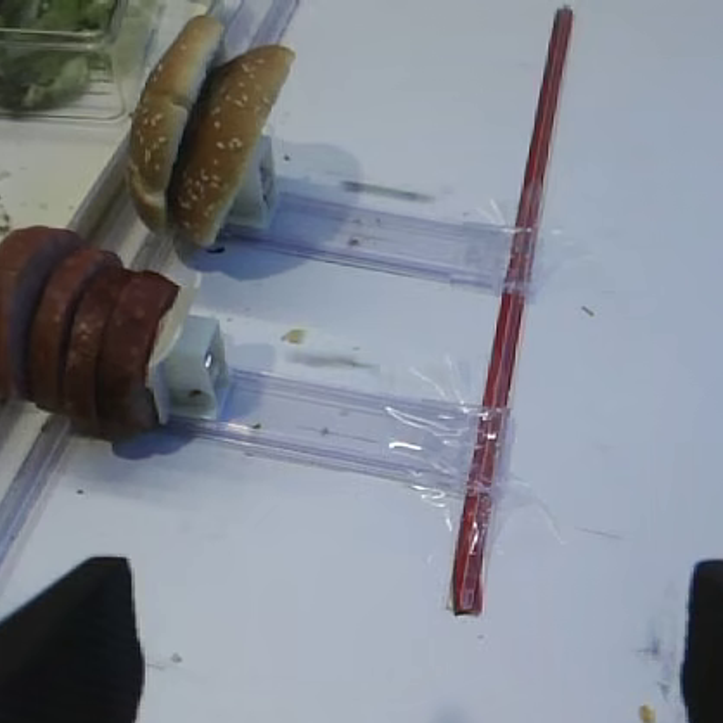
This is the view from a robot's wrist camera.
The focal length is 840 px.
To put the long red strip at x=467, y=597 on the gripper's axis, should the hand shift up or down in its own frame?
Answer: Down
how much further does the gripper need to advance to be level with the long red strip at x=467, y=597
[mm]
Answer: About 153 mm
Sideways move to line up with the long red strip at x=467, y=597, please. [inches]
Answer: Right: 0.8 in
